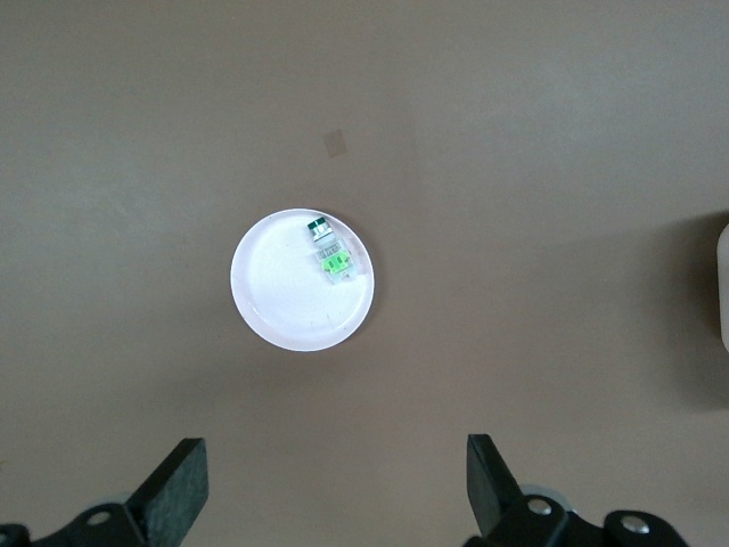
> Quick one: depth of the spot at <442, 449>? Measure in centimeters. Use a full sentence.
The z-distance from the camera to the spot at <442, 449> is 60.5 cm.
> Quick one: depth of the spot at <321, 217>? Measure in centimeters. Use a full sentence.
The z-distance from the camera to the spot at <321, 217> is 54.6 cm.
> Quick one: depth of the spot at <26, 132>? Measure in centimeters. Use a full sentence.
The z-distance from the camera to the spot at <26, 132> is 56.8 cm.
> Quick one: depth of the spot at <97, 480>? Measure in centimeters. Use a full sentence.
The z-distance from the camera to the spot at <97, 480> is 65.3 cm.
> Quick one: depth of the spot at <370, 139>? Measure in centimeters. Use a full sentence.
The z-distance from the camera to the spot at <370, 139> is 54.0 cm.
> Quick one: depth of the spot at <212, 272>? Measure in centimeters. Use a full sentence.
The z-distance from the camera to the spot at <212, 272> is 58.3 cm.
